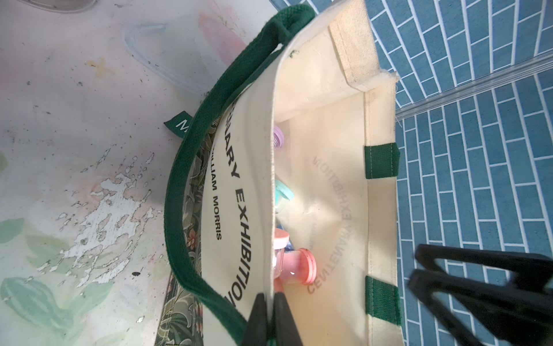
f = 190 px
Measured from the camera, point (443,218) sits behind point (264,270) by 57.9 centimeters.
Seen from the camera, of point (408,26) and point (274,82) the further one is point (408,26).
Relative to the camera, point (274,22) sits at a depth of 12.9 centimeters.
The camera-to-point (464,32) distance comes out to 53.0 centimeters.
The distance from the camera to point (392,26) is 54.0 centimeters.
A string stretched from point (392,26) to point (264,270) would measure 71.4 centimeters.
